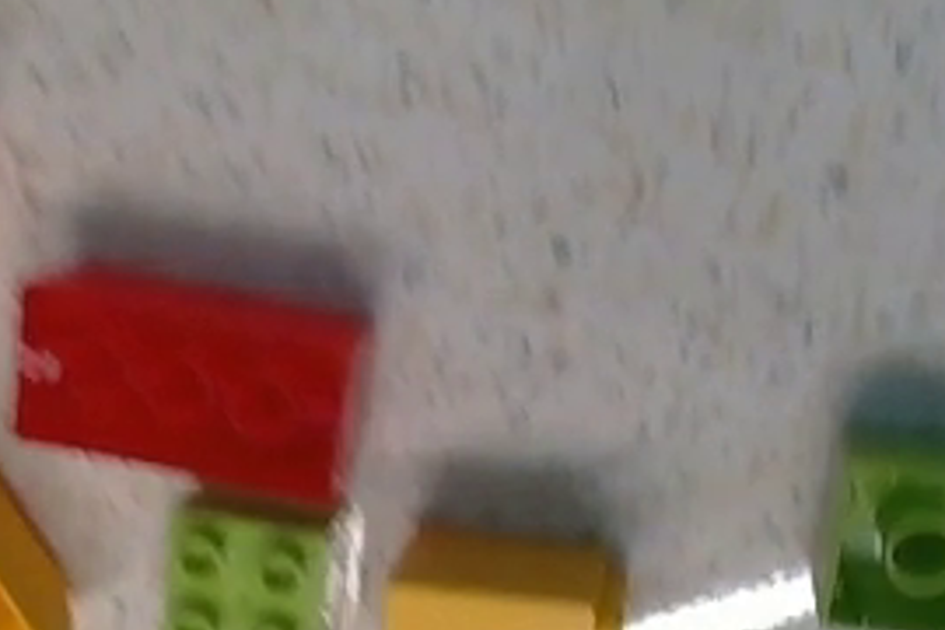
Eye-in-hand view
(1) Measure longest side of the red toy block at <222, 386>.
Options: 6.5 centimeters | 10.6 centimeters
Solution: 6.5 centimeters
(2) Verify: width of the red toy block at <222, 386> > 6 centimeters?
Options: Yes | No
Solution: No
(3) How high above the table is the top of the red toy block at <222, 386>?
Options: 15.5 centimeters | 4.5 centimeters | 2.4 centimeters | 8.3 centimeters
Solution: 2.4 centimeters
